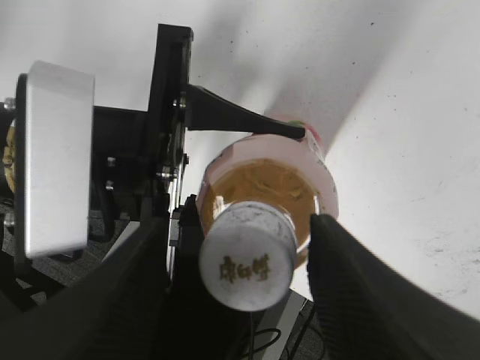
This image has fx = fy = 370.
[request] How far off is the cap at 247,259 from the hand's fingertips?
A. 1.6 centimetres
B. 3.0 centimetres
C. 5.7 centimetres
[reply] A
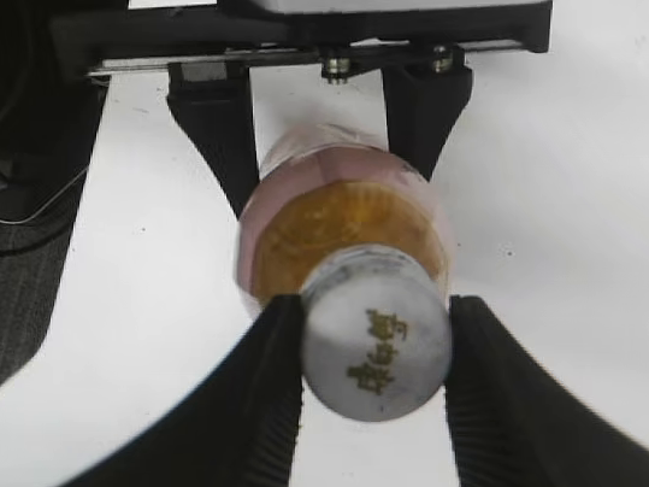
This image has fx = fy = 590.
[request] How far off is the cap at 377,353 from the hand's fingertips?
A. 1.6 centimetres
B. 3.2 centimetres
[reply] A
